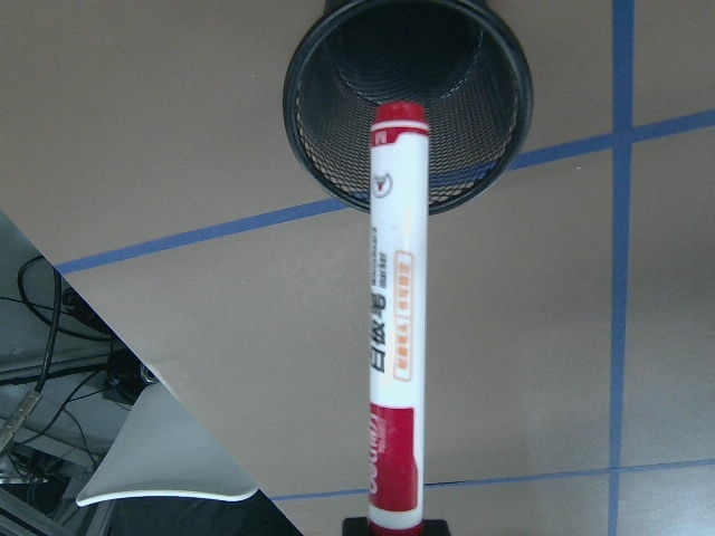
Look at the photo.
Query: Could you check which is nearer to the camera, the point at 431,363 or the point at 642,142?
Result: Going with the point at 642,142.
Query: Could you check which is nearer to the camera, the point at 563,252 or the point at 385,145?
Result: Going with the point at 385,145.
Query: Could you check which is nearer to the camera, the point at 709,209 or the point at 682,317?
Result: Going with the point at 709,209.
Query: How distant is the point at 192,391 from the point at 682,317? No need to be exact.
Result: 0.44 m
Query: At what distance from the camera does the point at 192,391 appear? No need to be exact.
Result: 0.52 m.
